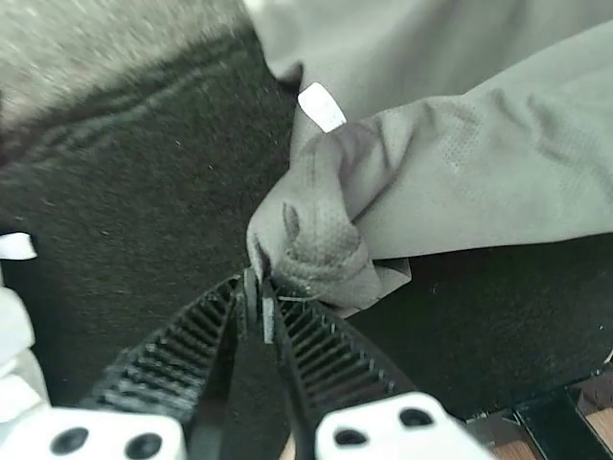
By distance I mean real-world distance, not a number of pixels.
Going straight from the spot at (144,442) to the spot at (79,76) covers 16 cm.
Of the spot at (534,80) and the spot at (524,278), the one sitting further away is the spot at (524,278).
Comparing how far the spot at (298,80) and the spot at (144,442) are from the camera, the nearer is the spot at (144,442).
